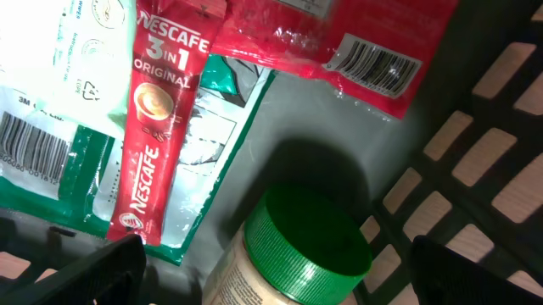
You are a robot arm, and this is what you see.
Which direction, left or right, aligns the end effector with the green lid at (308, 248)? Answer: My answer: right.
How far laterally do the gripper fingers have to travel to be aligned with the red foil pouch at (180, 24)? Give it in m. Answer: Best guess: 0.040 m to the left.
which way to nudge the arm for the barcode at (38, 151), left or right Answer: Left, no doubt.
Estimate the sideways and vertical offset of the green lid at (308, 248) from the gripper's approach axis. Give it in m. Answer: Go 0.019 m to the right and 0.033 m down.
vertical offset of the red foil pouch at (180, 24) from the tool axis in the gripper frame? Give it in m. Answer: It's 0.070 m up in the gripper's frame.
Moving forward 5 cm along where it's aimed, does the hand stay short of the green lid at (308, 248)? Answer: no
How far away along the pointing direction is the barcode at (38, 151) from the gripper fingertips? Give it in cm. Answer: 6.7 cm in the pointing direction.
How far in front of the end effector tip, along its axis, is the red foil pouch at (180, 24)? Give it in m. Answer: Something like 0.062 m.
